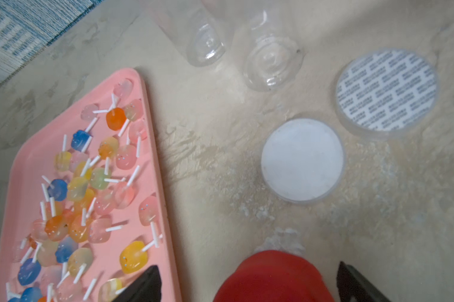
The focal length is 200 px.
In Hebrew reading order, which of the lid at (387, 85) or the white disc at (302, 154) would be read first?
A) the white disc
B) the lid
B) the lid
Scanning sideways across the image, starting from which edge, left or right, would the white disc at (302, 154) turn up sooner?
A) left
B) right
B) right
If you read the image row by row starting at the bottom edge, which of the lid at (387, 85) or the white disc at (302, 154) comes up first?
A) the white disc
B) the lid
A) the white disc
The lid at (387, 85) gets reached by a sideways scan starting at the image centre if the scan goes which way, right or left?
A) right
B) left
A) right
